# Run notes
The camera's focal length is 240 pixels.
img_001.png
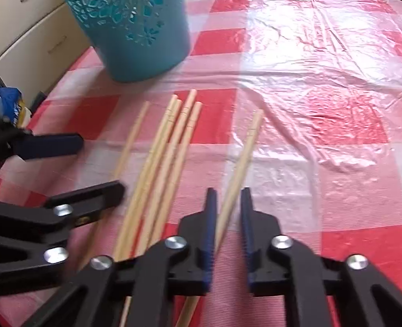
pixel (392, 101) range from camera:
14 cm
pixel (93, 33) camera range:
18 cm
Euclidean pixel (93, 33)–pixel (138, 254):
18 cm
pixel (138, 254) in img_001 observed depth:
13 cm
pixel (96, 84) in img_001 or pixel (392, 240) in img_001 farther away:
pixel (96, 84) in img_001
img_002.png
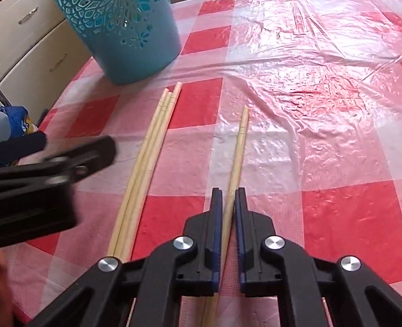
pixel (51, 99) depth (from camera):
113 cm
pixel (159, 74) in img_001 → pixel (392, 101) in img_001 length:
21 cm
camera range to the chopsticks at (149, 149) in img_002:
18 cm
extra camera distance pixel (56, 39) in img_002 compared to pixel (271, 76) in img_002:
86 cm
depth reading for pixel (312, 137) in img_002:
14 cm
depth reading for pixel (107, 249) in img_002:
14 cm
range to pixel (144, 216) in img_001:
14 cm
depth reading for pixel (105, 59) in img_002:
22 cm
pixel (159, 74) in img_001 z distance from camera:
23 cm
